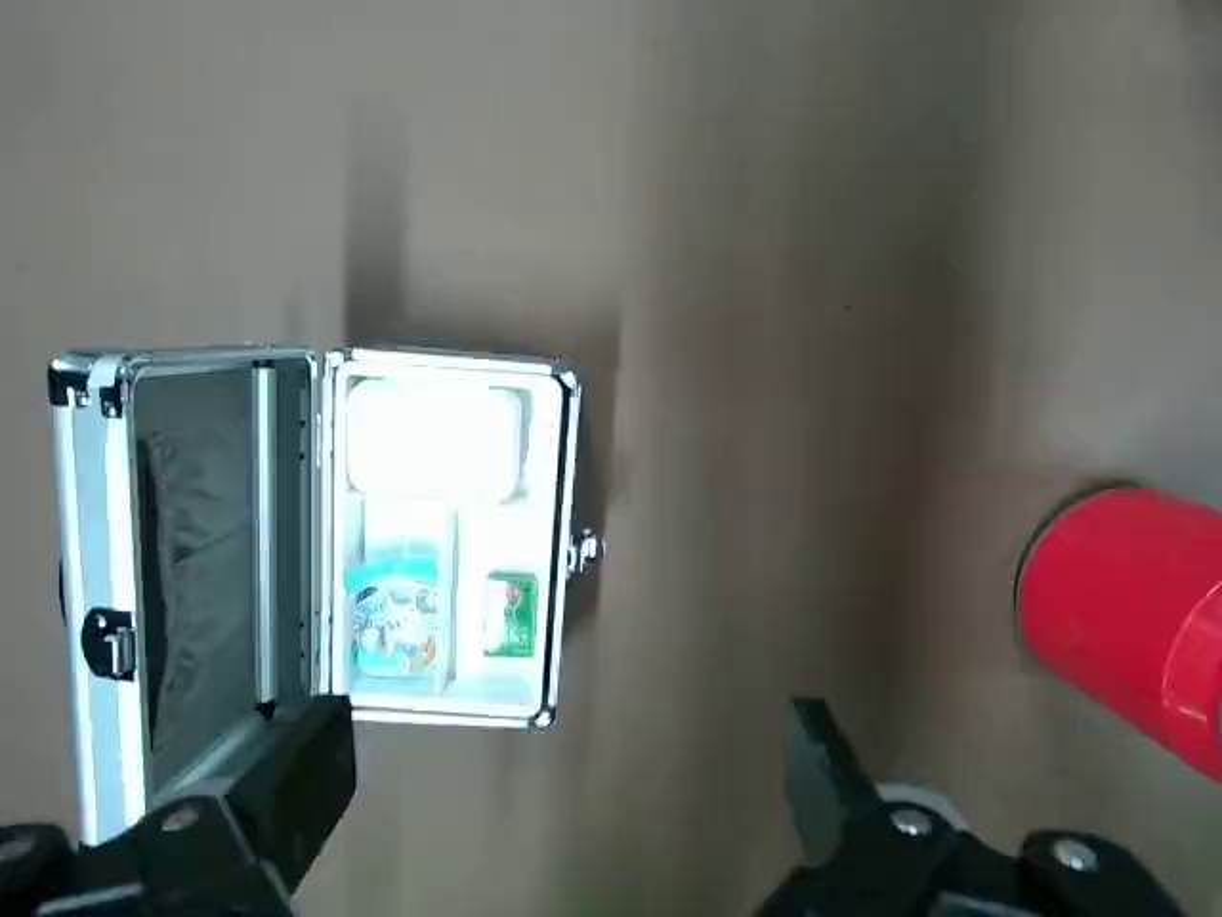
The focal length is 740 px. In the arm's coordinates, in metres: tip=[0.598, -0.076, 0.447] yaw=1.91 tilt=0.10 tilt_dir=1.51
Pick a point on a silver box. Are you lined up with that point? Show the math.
Silver box: at (243, 486)
Where the gripper would land: (564, 463)
Gap right in the picture: about -0.193 m
Gap up in the picture: about -0.006 m
Picture right, in the arm's axes = (cos(yaw), sin(yaw)) = (cos(1.91), sin(1.91)) = (-0.333, 0.943)
Picture up, in the arm's axes = (-sin(yaw), cos(yaw)) = (-0.943, -0.333)
Move = gap right * picture right + gap up * picture up = -0.193 * (-0.333, 0.943) + (-0.006) * (-0.943, -0.333) = (0.070, -0.180) m
Goal = tip + move = (0.598, -0.076) + (0.070, -0.180) = (0.668, -0.256) m
Length of the move = sqrt(0.070^2 + (-0.180)^2) = 0.193 m
Lined up (within 0.02 m)? 0.193 >= 0.02, so no
